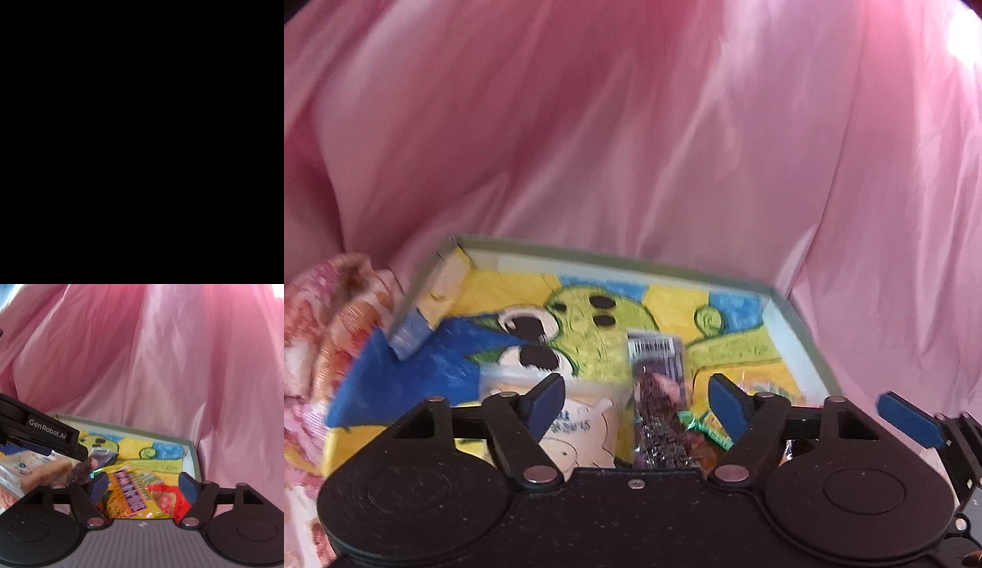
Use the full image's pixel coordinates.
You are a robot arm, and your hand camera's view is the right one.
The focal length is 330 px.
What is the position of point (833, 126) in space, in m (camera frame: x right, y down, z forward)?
(0.177, -0.159, 0.224)

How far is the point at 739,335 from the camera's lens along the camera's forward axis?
1.001 feet

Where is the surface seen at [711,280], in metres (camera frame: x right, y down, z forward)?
(0.075, -0.022, 0.322)

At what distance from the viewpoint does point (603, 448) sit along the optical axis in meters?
0.16

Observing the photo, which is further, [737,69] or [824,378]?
[824,378]

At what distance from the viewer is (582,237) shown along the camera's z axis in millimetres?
320

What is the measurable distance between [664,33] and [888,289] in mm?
425

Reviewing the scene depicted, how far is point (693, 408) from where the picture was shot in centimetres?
22.1

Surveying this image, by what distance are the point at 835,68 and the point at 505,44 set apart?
0.945 feet

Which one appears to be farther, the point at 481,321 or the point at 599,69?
the point at 599,69

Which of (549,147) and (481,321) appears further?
(549,147)

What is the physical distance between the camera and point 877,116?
270mm

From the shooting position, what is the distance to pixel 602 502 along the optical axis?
0.05 metres

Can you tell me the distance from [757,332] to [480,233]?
292mm

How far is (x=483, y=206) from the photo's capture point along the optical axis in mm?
296

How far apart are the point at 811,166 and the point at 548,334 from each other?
274 millimetres

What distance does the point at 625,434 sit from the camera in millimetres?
173
